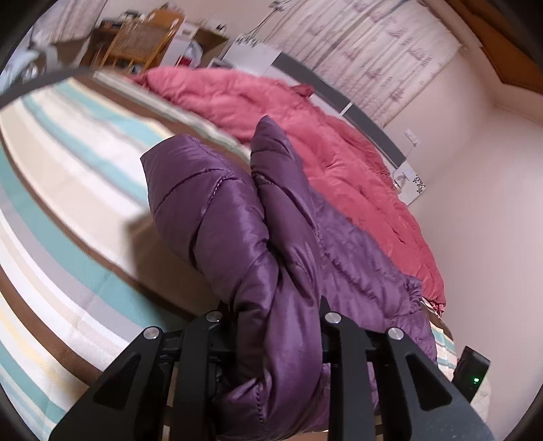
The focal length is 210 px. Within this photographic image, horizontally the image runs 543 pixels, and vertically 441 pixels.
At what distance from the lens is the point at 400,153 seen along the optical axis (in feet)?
6.578

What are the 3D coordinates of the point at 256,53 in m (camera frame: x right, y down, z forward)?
(-0.152, -1.873, 1.660)

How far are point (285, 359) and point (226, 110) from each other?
0.561 m

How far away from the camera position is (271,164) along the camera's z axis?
0.377ft

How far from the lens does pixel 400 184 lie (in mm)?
2183

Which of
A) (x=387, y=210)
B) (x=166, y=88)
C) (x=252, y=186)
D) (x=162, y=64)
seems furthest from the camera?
(x=162, y=64)

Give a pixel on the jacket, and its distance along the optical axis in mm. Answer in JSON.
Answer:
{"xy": [257, 244], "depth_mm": 85}

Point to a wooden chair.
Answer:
(139, 44)

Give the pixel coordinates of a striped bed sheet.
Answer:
(68, 189)

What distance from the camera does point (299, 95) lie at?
62.47 inches

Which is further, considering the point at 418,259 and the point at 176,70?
the point at 418,259

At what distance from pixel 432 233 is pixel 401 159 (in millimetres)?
923

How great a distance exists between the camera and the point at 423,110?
167.2cm

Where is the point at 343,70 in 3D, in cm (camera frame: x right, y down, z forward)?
(76.4, -165.1, 164.3)

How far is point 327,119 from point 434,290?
1.559 metres

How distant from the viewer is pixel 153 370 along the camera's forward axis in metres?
0.047

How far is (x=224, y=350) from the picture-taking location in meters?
0.066

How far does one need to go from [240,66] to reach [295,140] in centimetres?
193.1

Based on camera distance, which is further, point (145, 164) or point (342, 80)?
point (342, 80)

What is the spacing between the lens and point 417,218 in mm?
2115
